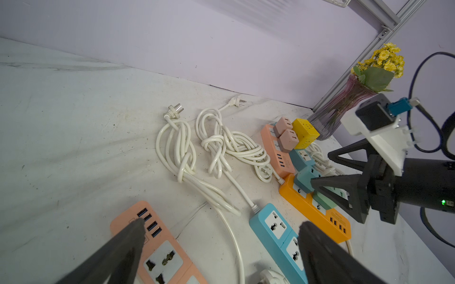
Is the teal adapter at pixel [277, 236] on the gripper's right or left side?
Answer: right
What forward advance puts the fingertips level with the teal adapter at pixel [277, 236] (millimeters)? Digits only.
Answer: 109
